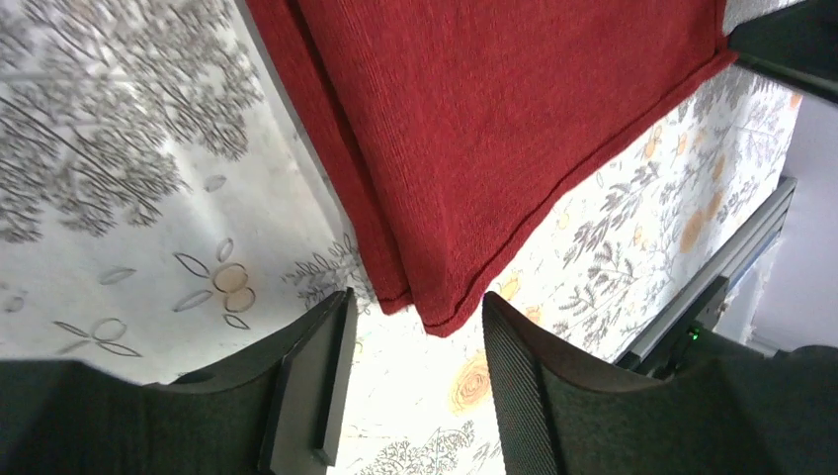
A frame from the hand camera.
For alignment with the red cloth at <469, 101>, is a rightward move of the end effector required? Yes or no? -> yes
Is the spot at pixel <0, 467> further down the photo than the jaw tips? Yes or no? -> yes
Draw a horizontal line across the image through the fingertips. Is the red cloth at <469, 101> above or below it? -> above
